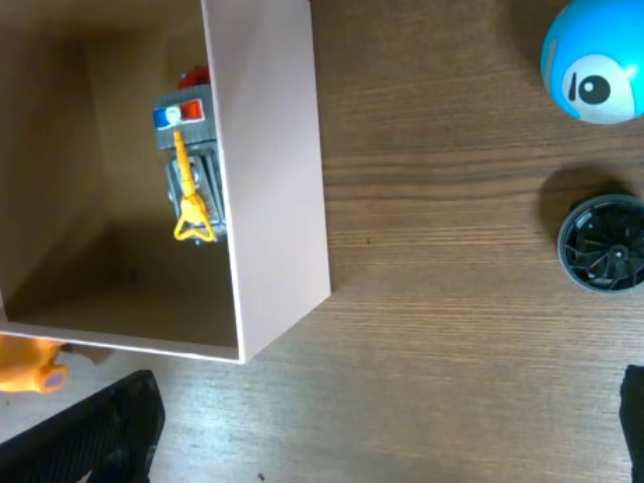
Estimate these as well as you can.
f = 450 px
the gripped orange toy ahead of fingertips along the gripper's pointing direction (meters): 0.20
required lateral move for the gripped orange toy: left
